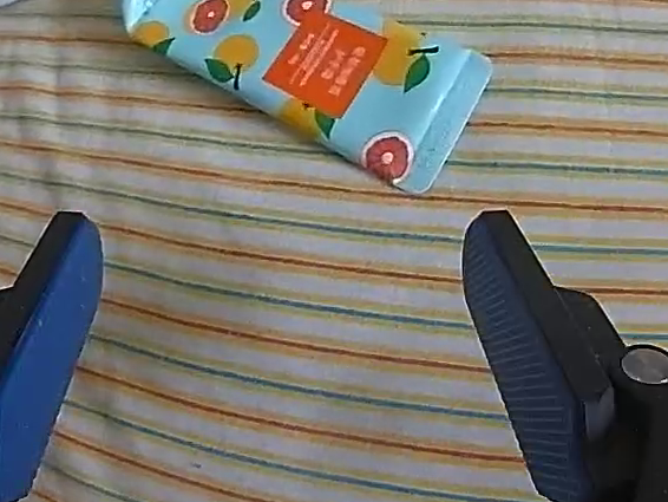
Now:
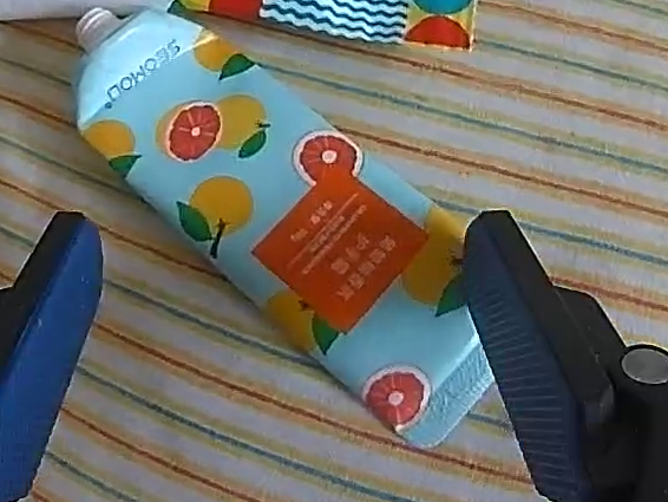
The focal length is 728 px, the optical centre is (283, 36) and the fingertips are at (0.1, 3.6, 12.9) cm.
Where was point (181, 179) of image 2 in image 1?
[205, 44]
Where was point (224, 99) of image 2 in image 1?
out of view
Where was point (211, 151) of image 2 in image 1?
[224, 22]
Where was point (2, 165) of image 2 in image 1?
[76, 83]
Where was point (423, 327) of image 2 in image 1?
[397, 101]
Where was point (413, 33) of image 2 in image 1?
out of view
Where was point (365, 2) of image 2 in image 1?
out of view
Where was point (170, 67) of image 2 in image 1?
out of view
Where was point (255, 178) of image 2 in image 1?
[257, 31]
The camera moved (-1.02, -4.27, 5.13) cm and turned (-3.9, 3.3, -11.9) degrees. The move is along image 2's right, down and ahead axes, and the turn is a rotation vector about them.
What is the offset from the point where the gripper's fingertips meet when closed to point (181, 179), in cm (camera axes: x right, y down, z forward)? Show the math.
Match in image 1: (205, 44)
Lens distortion: small
Corrected for the turn = (205, 44) rotated by (3.9, -3.3, 11.9) degrees = (168, -26)
Shift in y = -26 − 179 = -205 px
Pixels from centre = -26 − 36 = -62 px
Depth = (focal length × move down − pixels from centre × move ahead) ÷ shift = (728 × (-4.27) − (-62) × 5.13) ÷ (-205) = (-3108.56 − (-318.06)) ÷ (-205) = -2790.5 ÷ (-205) = 13.6 cm
Right of the camera = (x − centre x) × depth ÷ focal length = (181 − 283) × 13.6 ÷ 728 = -1.9 cm
Down from the camera = (y − centre y) × depth ÷ focal length = (179 − 36) × 13.6 ÷ 728 = 2.7 cm
Offset = (right, down, depth) − fingertips = (-1.9, 2.7, 13.6) − (0.1, 3.6, 12.9) = (-2.0, -0.9, 0.7) cm
Between the fingers? maybe
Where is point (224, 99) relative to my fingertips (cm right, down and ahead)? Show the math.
Match in image 1: out of view, so can't triangulate
Depth ≈ 14.4 cm
Right of the camera = (x − centre x) × depth ÷ focal length = (224 − 283) × 14.4 ÷ 728 = -1.2 cm
Down from the camera = (y − centre y) × depth ÷ focal length = (99 − 36) × 14.4 ÷ 728 = 1.2 cm
Offset = (right, down, depth) − fingertips = (-1.2, 1.2, 14.4) − (0.1, 3.6, 12.9) = (-1.3, -2.4, 1.5) cm
Between the fingers? no
